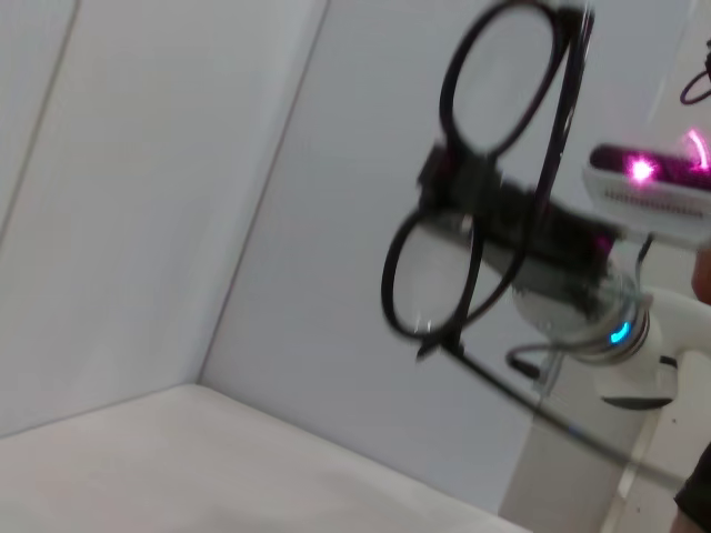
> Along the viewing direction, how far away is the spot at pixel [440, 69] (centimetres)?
74.9 centimetres
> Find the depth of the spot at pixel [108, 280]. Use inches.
23.3 inches
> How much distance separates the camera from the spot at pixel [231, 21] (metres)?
0.634 metres
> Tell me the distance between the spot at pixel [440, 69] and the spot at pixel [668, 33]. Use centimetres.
23.2 centimetres
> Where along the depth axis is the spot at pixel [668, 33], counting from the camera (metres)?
0.698 metres
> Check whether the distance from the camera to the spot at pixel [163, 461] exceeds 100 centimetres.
no
